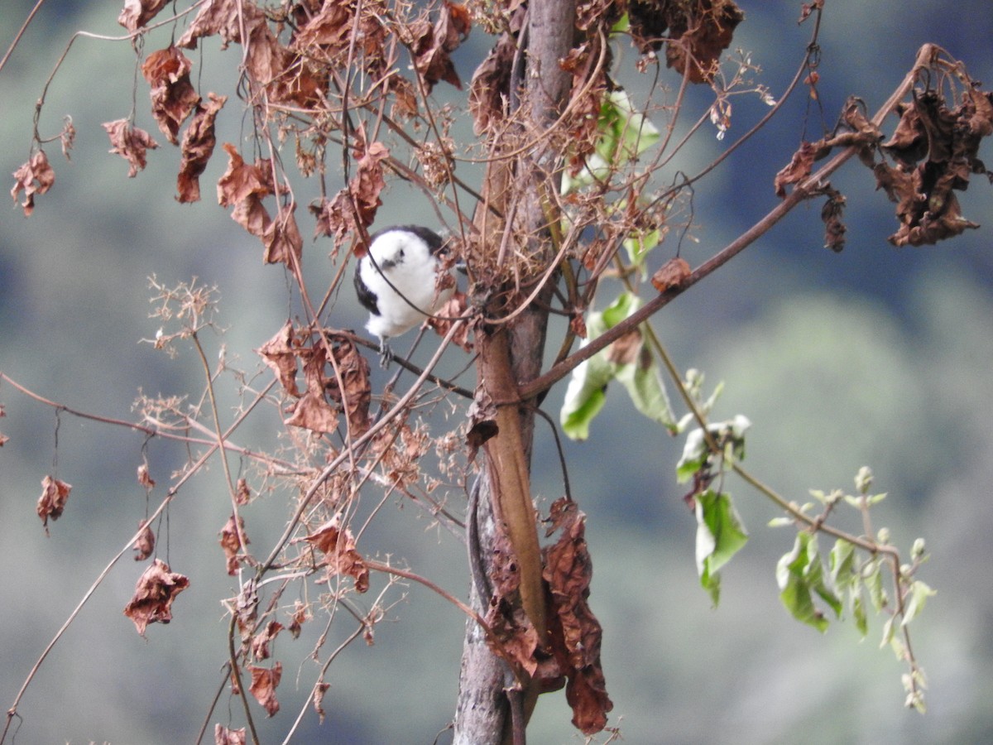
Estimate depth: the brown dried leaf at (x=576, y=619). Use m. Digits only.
1.003

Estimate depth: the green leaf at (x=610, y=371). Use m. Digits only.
1.251

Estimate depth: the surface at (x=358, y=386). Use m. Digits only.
1.027

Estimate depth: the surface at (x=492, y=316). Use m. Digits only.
1.018

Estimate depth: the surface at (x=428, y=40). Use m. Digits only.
1.063

